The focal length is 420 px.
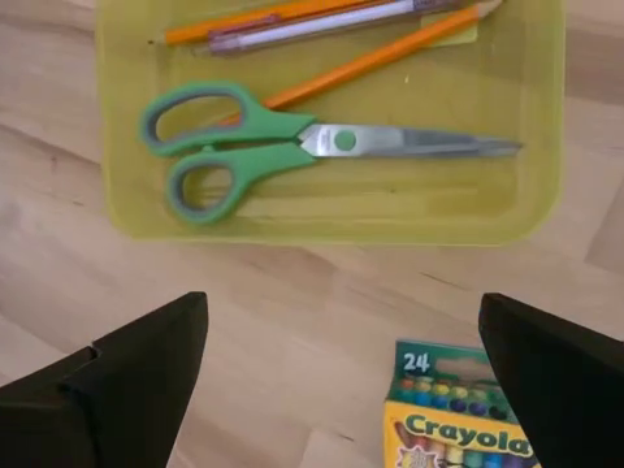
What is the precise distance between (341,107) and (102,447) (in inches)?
7.72

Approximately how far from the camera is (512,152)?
19.8cm

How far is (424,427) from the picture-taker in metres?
0.19

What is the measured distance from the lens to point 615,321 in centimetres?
18.9

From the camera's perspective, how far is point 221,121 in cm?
23.7

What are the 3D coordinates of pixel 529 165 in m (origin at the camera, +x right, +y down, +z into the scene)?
(0.102, -0.032, 0.196)

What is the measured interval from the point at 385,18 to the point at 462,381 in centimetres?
18.3

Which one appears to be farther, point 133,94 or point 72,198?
point 72,198

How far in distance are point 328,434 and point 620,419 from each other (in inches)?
7.77

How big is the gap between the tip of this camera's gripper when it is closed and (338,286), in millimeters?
123

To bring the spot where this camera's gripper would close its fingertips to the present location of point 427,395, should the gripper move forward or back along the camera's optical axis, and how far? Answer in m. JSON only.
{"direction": "forward", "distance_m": 0.087}

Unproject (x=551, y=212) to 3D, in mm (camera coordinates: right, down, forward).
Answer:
(110, -10, 192)

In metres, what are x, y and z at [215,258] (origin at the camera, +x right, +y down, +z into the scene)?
(-0.059, 0.015, 0.257)

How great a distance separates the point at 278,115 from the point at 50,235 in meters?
0.21

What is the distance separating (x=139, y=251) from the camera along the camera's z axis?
27.7 centimetres

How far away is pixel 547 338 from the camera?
0.269 feet

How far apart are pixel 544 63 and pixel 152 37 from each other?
21.2 centimetres

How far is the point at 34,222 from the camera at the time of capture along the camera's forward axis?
0.32 meters

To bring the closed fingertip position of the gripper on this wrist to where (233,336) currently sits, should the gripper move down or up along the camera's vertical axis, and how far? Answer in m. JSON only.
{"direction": "down", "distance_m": 0.043}

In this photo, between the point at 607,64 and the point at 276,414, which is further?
the point at 276,414

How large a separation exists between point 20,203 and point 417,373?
1.041ft

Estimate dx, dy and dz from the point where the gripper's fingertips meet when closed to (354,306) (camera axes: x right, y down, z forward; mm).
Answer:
(13, 20, 121)

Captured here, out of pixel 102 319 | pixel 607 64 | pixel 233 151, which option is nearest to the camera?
pixel 607 64

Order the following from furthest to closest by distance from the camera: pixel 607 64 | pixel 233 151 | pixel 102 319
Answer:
pixel 102 319 > pixel 233 151 > pixel 607 64

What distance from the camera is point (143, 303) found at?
10.97 inches

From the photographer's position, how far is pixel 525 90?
197 mm

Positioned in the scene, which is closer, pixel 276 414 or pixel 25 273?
pixel 276 414
